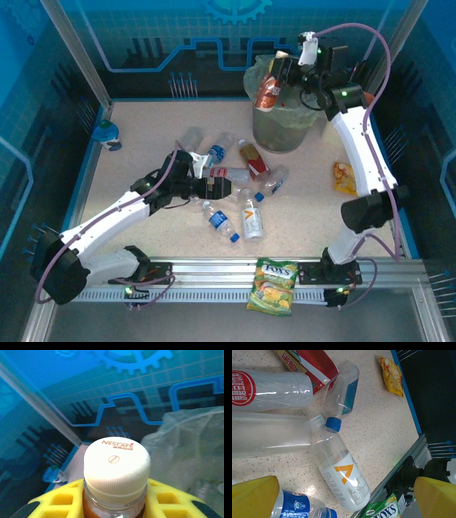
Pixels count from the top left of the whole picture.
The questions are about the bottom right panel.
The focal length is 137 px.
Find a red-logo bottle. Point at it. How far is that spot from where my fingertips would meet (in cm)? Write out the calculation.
Where the fingertips would meet: pixel (345, 483), depth ≈ 9.3 cm
Red-logo bottle: pixel (267, 388), depth ≈ 18.0 cm
Forward = object depth − fingertip depth = 18.0 − 9.3 = 8.7 cm
Right of the fingertips ≈ -10.4 cm
Down from the fingertips ≈ -9.4 cm
Straight-line distance = √(forward² + right² + down²) = √(8.7² + (-10.4)² + (-9.4)²) = 16.5 cm
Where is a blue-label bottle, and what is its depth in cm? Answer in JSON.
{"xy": [295, 505], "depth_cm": 18.0}
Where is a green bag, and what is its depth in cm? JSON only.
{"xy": [382, 511], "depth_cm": 33.4}
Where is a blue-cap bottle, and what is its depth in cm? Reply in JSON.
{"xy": [342, 393], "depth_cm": 27.8}
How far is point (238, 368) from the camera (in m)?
0.210
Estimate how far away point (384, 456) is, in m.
0.420
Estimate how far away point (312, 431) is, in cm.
23.5
